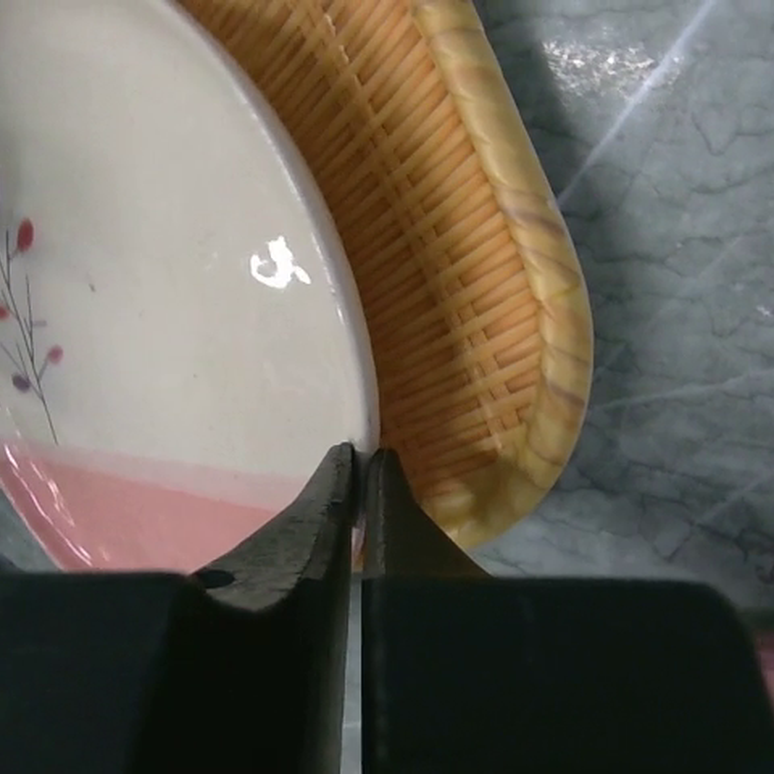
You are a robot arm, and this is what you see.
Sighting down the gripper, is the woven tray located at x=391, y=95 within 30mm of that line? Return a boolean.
false
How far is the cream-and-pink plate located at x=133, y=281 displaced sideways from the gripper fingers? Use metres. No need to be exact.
0.07m to the left
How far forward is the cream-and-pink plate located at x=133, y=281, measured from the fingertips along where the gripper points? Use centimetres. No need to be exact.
6cm
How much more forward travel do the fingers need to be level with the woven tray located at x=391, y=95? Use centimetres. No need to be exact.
5cm
